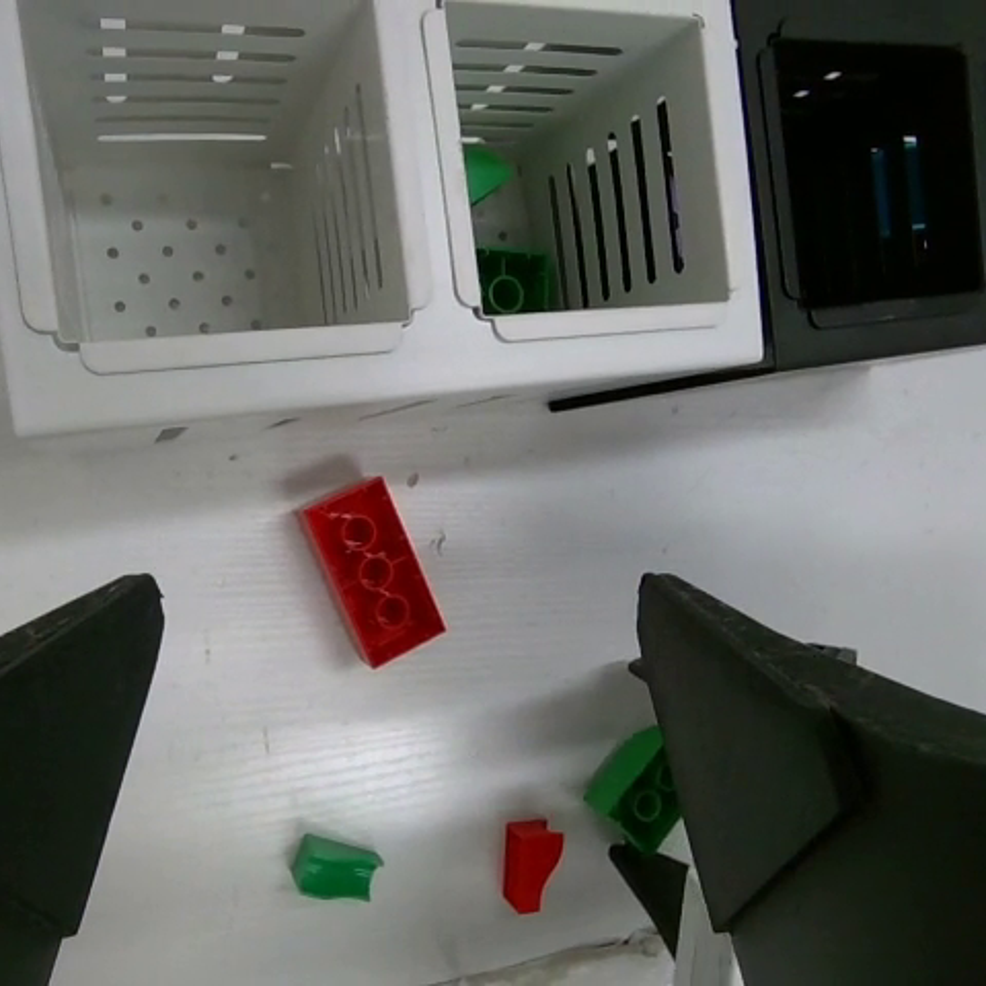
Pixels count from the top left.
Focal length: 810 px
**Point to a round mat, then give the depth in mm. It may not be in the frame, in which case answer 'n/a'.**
n/a

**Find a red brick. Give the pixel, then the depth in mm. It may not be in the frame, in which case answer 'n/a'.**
column 372, row 570, 298 millimeters

